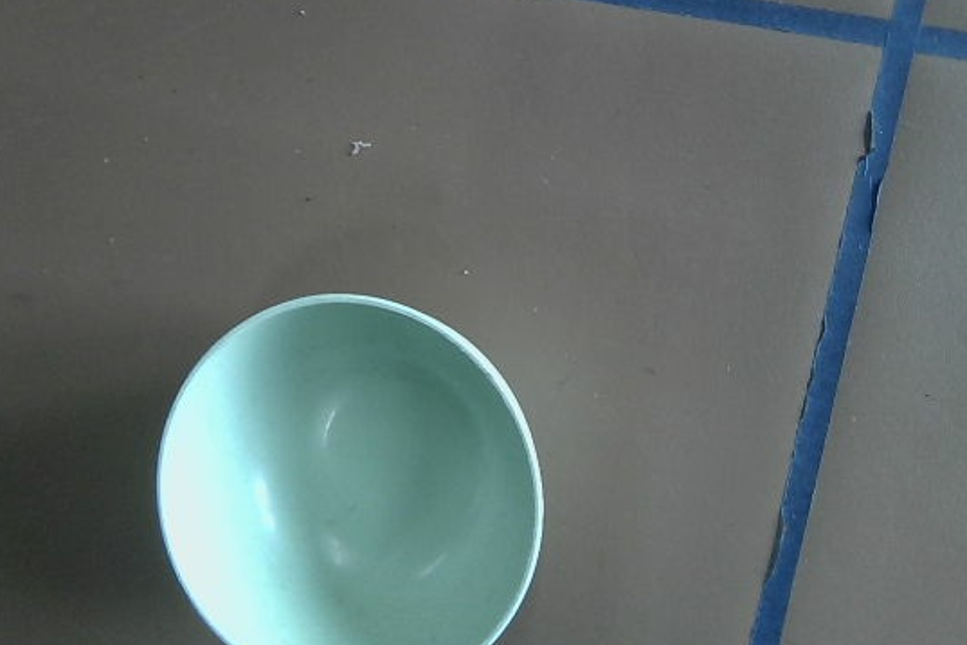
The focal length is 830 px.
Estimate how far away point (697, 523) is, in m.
0.309
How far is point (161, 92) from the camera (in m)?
0.345
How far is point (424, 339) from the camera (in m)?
0.288
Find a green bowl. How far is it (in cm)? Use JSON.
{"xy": [350, 496], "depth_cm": 31.9}
